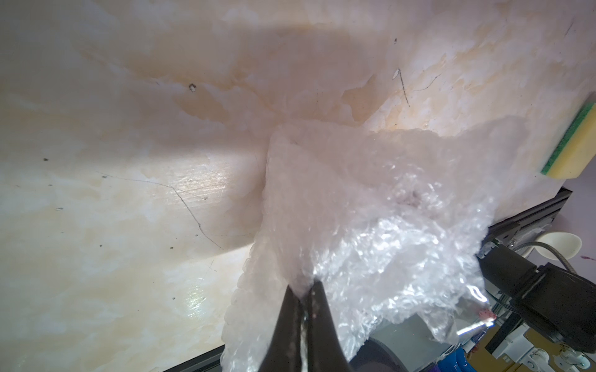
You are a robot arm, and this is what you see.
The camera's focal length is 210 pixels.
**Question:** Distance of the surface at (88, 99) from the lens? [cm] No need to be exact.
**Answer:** 10 centimetres

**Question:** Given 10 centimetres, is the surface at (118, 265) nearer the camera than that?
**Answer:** No

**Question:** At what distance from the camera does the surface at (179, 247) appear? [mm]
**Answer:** 146 millimetres

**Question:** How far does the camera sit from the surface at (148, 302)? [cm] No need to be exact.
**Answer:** 15 centimetres

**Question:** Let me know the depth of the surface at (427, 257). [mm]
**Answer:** 88 millimetres

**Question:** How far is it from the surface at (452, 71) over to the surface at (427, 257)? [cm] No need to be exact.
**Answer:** 17 centimetres

